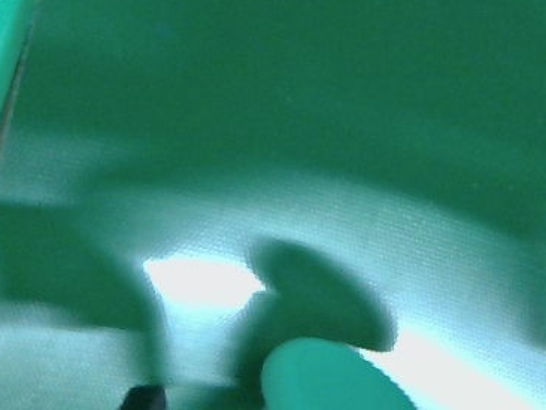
Looking at this photo, what's the depth of the green button located at (337, 409)?
[1] 268 mm
[2] 137 mm
2
How far left/right must the TCP travel to sit in line with the green button located at (337, 409)?
9 mm to the left.
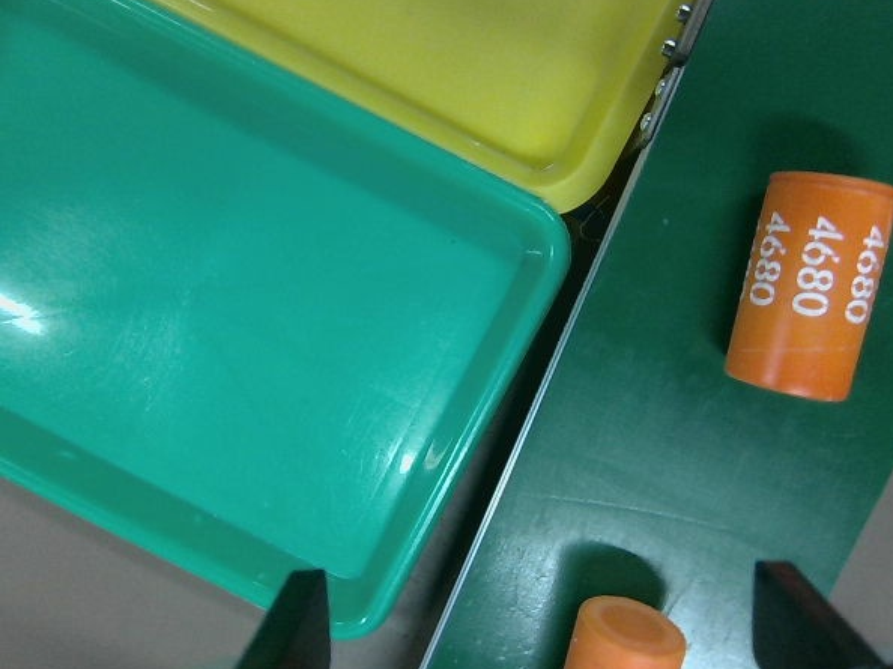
Looking at this photo, what's the depth of the green tray located at (272, 305)?
[1] 364 mm
[2] 637 mm
[3] 1117 mm
[4] 1958 mm
1
How far left/right must the TCP travel to sit in line with the green tray located at (272, 305)?
[1] 122 mm to the left
[2] 122 mm to the right
1
